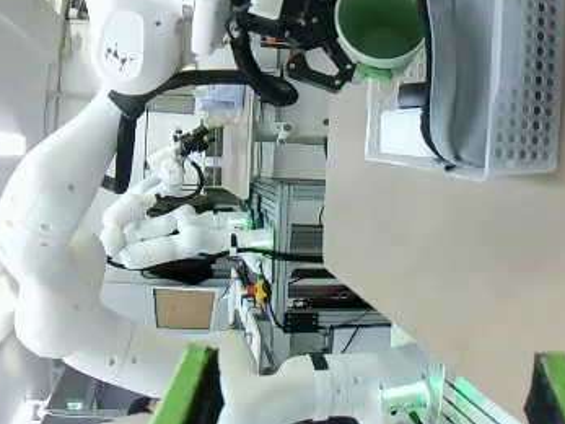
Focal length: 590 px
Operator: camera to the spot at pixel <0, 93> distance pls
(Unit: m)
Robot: 3.919
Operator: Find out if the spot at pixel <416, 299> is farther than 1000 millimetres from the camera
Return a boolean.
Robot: False
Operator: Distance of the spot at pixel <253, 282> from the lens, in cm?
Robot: 266.1
